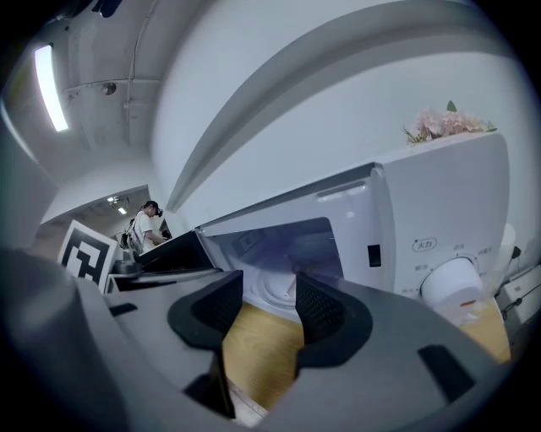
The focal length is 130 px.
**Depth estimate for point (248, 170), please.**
74.5 centimetres.

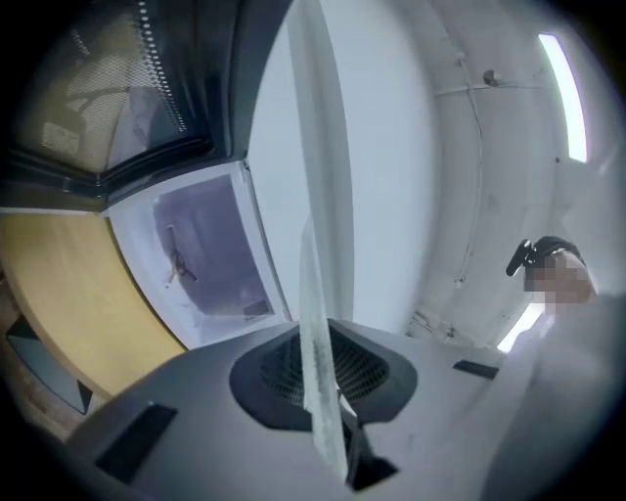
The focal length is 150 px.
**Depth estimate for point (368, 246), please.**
87.9 centimetres.

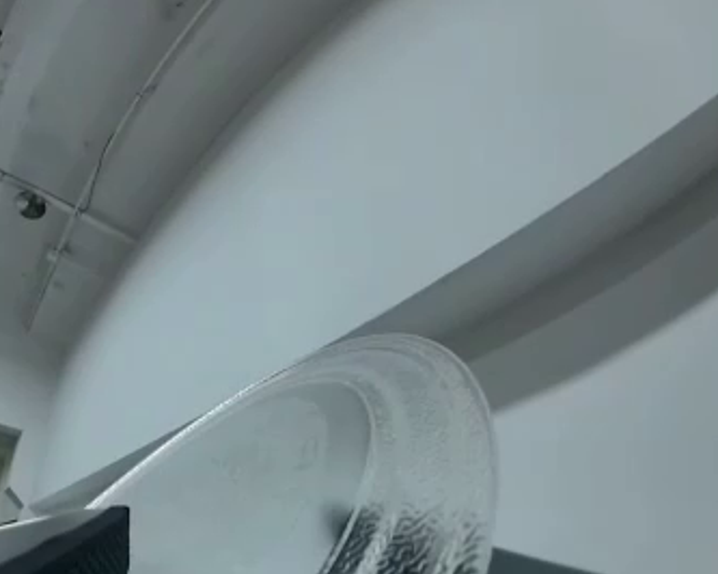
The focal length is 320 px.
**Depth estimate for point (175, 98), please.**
146.3 centimetres.

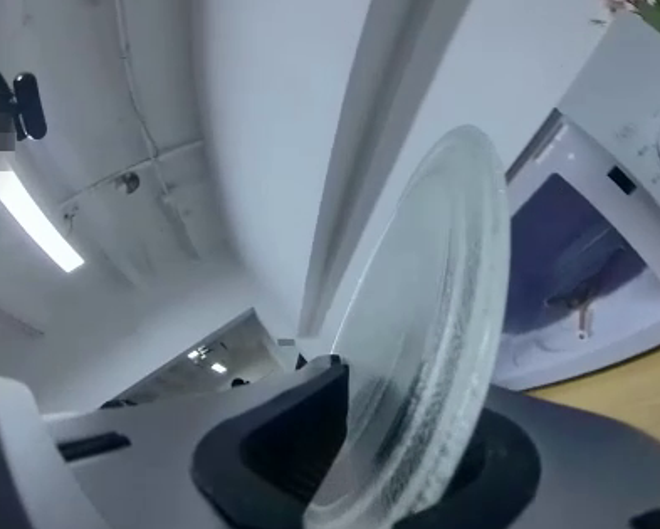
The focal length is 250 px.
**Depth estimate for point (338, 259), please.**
148.6 centimetres.

